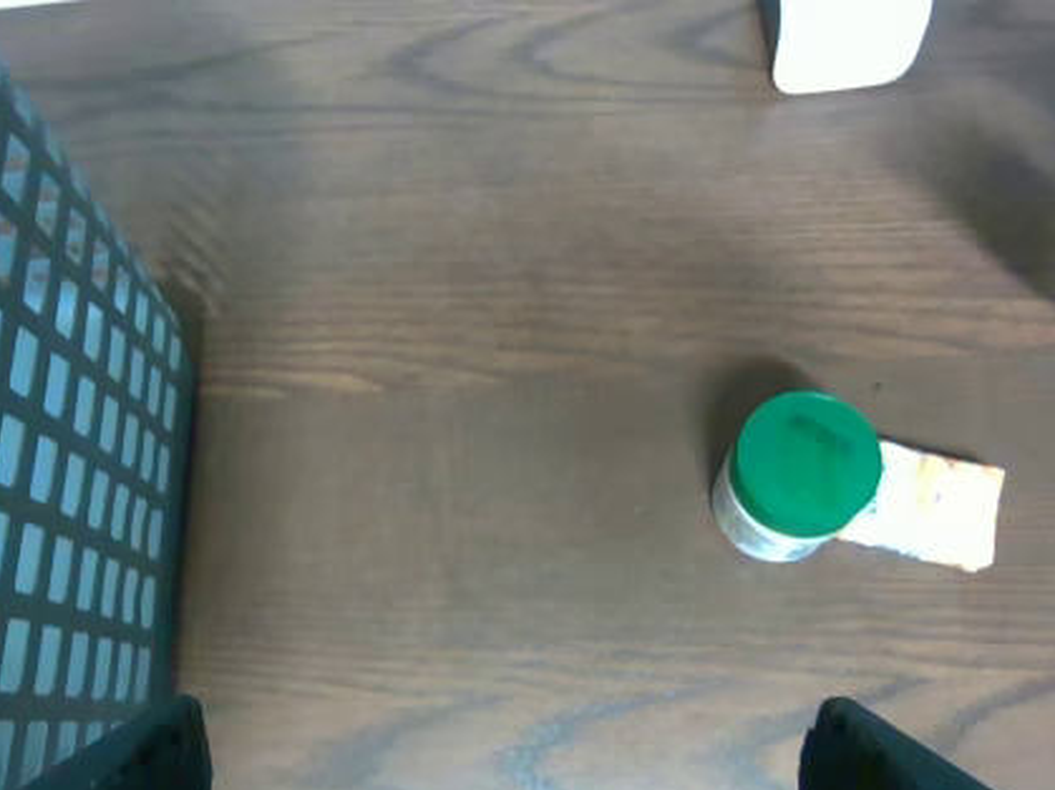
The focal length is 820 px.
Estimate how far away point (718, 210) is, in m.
0.512
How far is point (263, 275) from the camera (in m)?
0.530
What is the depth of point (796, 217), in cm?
50.6
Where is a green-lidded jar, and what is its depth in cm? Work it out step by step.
Position in the image: (799, 481)
Edges: (745, 426), (844, 525)
Apparent span = sqrt((844 - 745)**2 + (525 - 426)**2) = 140 px
True span ~ 6.2 cm
Depth = focal length * true span / apparent span = 820 * 6.2 / 140 = 36.3 cm
